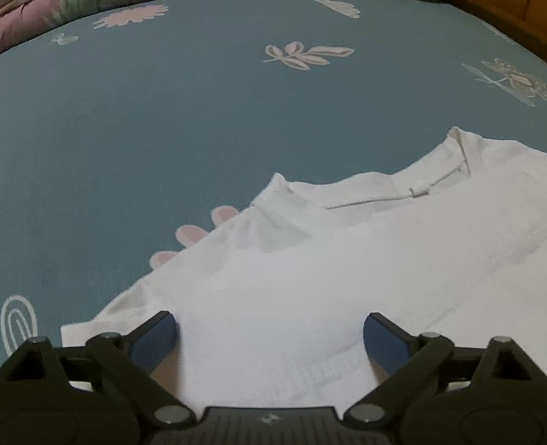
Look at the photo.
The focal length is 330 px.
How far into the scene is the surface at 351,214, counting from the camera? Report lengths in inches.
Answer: 7.9
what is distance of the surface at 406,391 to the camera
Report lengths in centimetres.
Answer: 6.9
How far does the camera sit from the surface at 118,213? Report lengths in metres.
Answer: 0.199
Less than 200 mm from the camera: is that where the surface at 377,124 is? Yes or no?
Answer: No.
